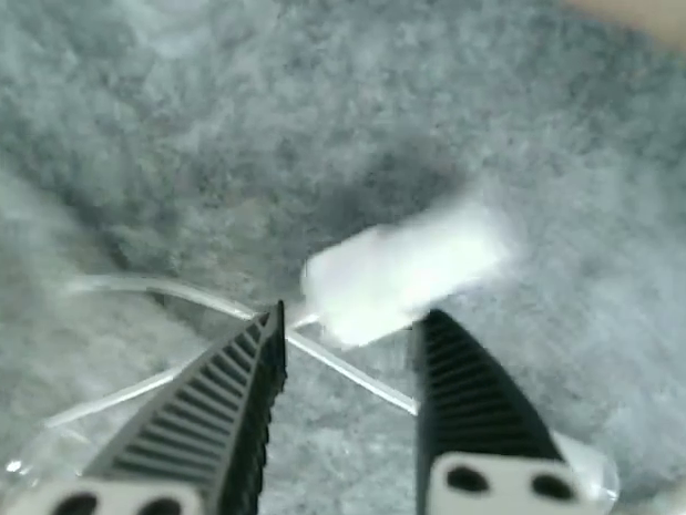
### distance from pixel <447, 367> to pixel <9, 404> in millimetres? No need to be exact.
They're about 126 mm apart.

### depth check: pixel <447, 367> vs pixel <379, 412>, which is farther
Pixel <379, 412> is further away.

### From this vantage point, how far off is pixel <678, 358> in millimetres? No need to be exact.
Its depth is about 142 mm.

